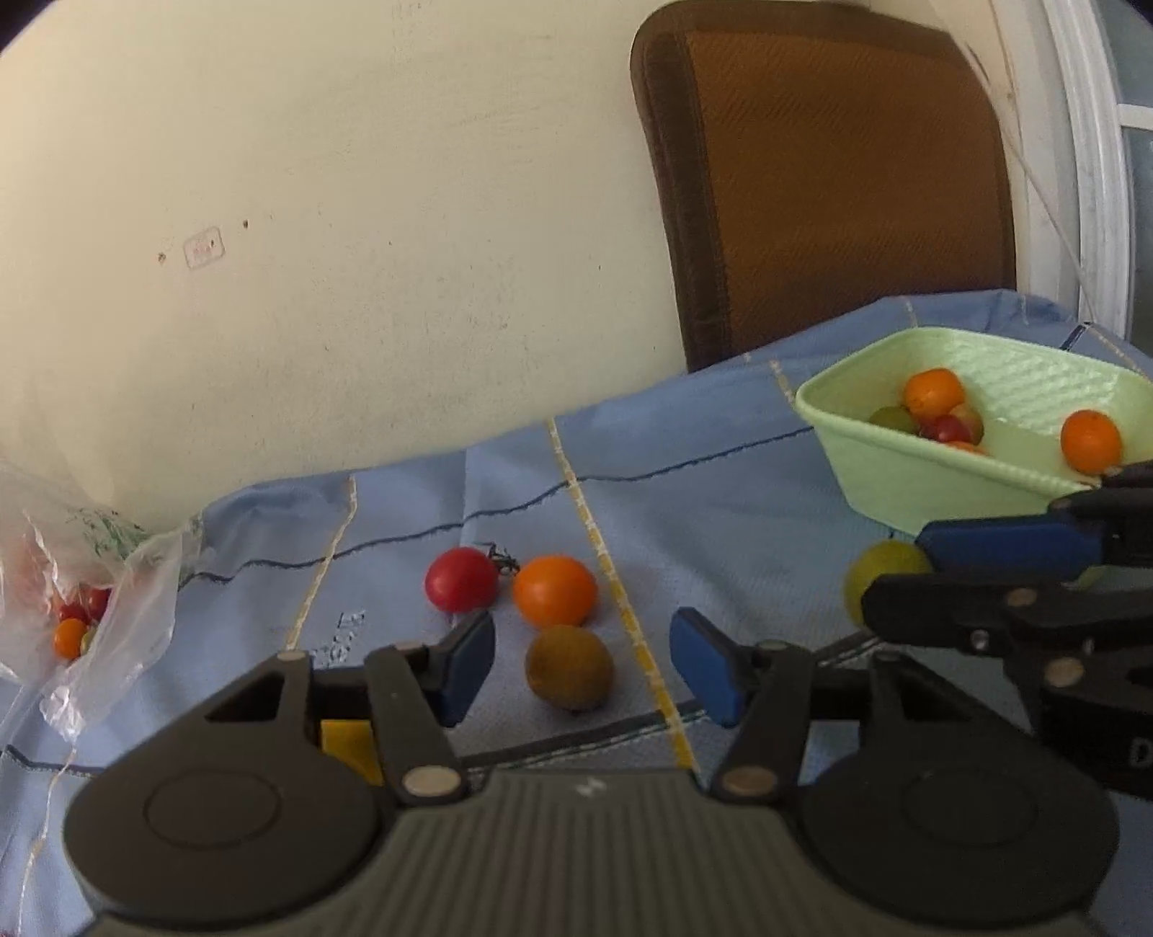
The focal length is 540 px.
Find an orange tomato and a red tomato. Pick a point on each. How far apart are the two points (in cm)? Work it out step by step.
Orange tomato: at (554, 590), depth ~ 19.6 cm
Red tomato: at (462, 580), depth ~ 21.9 cm
Gap across the image ~ 4.0 cm
Depth gap = 21.9 - 19.6 = 2.3 cm
Total distance = sqrt(gap across the image**2 + depth gap**2) = sqrt(4.0**2 + 2.3**2) = 4.6 cm
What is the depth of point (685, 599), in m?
0.202
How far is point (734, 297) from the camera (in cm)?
36.3
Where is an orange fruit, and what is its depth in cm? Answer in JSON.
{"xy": [935, 391], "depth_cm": 25.1}
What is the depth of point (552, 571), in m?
0.201
